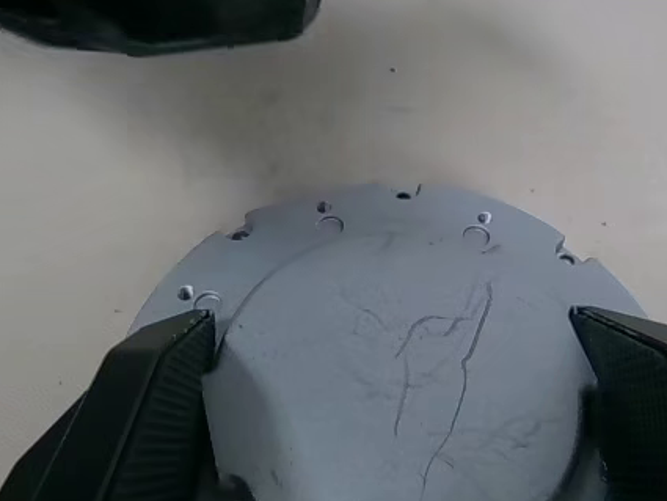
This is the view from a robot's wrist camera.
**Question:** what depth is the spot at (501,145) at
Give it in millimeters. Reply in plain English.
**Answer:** In camera coordinates, the spot at (501,145) has a depth of 165 millimeters.

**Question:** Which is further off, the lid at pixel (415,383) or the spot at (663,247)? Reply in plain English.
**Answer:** Comparing the spot at (663,247) and the lid at pixel (415,383), the more distant object is the spot at (663,247).

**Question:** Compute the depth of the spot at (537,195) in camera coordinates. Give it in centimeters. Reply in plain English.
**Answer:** The range from the camera to the spot at (537,195) is 15.7 centimeters.

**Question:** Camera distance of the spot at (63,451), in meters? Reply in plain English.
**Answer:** Along the camera's viewing axis, the spot at (63,451) is 0.062 meters out.

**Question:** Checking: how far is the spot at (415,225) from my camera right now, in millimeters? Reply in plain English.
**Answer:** Seen from the camera, the spot at (415,225) lies at a depth of 114 millimeters.

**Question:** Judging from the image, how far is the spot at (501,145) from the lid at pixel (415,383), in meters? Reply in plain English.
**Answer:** Between the spot at (501,145) and the lid at pixel (415,383), the distance is 0.093 meters.

